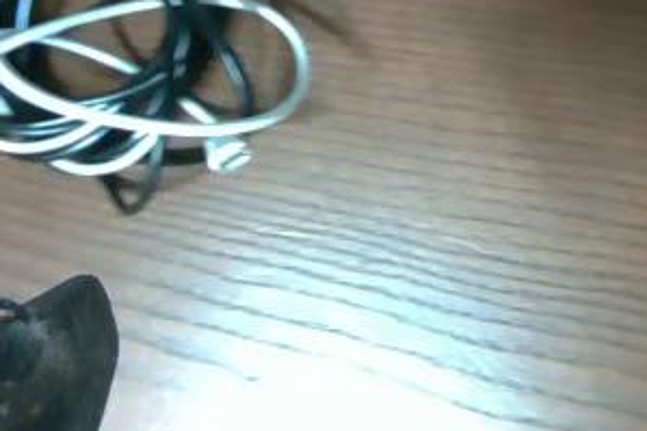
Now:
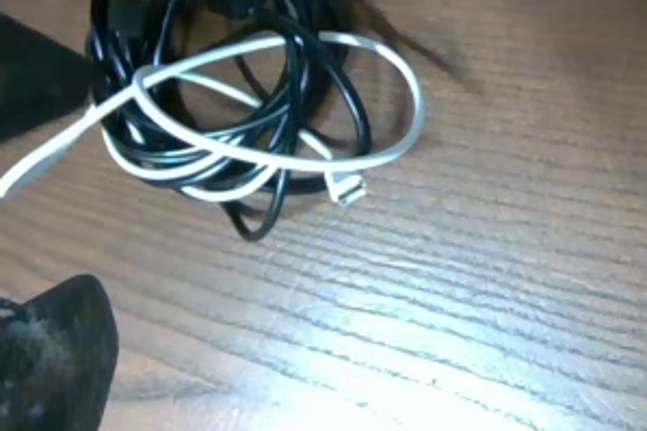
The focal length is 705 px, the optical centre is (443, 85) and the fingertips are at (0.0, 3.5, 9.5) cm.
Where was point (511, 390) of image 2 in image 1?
[404, 357]
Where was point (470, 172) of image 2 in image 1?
[359, 137]
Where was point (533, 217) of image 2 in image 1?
[423, 182]
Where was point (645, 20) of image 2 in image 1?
out of view
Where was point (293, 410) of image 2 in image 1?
[181, 389]
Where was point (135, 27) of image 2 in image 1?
out of view
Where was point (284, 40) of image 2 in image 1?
[161, 2]
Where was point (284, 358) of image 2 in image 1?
[168, 336]
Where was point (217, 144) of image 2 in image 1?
[92, 112]
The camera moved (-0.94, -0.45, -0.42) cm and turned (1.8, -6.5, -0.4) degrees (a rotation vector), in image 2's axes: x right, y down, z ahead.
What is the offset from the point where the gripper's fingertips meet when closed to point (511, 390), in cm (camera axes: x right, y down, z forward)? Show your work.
Match in image 1: (404, 357)
Lens distortion: small
With the camera's turn undone = (404, 357) rotated by (-1.8, 6.5, 0.4) degrees = (482, 383)
Parallax in x = 482 − 511 = -29 px
Pixels from centre = 482 − 443 = 39 px
Depth = (focal length × move right − pixels from centre × move ahead) ÷ parallax = (705 × (-0.94) − 39 × (-0.42)) ÷ (-29) = (-662.7 − (-16.38)) ÷ (-29) = -646.32 ÷ (-29) = 22.3 cm
Right of the camera = (x − centre x) × depth ÷ focal length = (511 − 443) × 22.3 ÷ 705 = 2.2 cm
Down from the camera = (y − centre y) × depth ÷ focal length = (390 − 85) × 22.3 ÷ 705 = 9.6 cm
Offset = (right, down, depth) − fingertips = (2.2, 9.6, 22.3) − (0.0, 3.5, 9.5) = (2.2, 6.1, 12.8) cm
If I closed now, would that point be between the fingertips? no
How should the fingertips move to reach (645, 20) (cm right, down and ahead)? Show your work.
Match in image 1: out of view, so can't triangulate
Depth ≈ 21.7 cm
Right of the camera = (x − centre x) × depth ÷ focal length = (645 − 443) × 21.7 ÷ 705 = 6.2 cm
Down from the camera = (y − centre y) × depth ÷ focal length = (20 − 85) × 21.7 ÷ 705 = -2.0 cm
Offset = (right, down, depth) − fingertips = (6.2, -2.0, 21.7) − (0.0, 3.5, 9.5) = (6.2, -5.5, 12.2) cm
If I closed now, would that point be between the fingertips? no
